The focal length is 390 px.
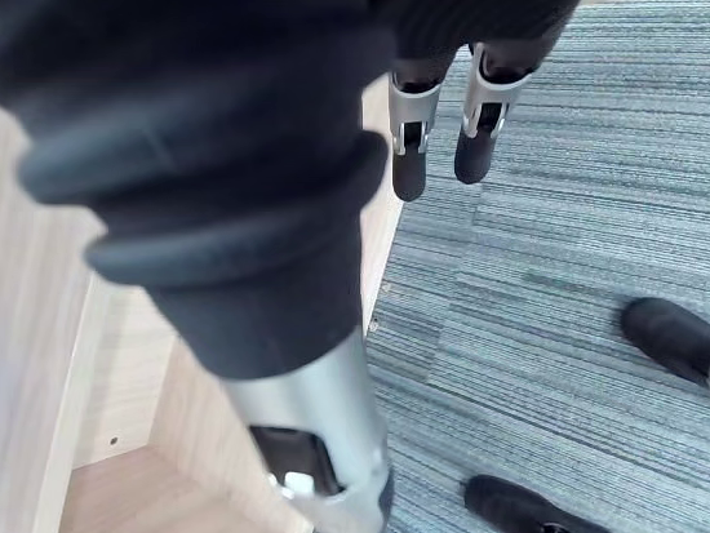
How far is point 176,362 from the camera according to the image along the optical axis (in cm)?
70.2

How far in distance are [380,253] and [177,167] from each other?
58.7 centimetres

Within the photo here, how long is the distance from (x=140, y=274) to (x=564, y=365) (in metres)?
0.578

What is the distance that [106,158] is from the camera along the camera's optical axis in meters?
0.044

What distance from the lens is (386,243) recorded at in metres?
0.635

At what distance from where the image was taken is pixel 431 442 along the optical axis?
0.582 meters

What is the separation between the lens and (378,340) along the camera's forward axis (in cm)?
63.7

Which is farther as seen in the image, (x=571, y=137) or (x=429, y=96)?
(x=571, y=137)

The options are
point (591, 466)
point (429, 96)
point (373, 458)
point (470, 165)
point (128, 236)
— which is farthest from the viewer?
point (591, 466)

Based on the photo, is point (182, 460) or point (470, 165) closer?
point (470, 165)

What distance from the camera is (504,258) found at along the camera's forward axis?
573 millimetres

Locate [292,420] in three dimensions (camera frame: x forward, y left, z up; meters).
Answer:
(0.061, 0.010, -0.024)

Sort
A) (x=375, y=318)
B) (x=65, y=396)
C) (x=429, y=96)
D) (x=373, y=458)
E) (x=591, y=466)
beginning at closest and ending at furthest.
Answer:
1. (x=373, y=458)
2. (x=429, y=96)
3. (x=65, y=396)
4. (x=591, y=466)
5. (x=375, y=318)

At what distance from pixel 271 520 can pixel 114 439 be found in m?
0.313

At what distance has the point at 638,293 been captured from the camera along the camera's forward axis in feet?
1.651

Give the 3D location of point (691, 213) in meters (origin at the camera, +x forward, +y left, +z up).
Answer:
(0.491, -0.401, 0.062)

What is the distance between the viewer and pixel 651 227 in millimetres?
506

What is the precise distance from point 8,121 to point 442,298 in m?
0.529

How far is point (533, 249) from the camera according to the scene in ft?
1.832

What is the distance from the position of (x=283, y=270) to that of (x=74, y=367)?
26.2 centimetres

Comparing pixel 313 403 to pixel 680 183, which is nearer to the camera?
pixel 313 403

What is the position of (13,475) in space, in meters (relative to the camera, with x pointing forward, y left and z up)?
(0.247, 0.234, -0.144)

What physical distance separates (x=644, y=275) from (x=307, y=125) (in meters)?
0.584
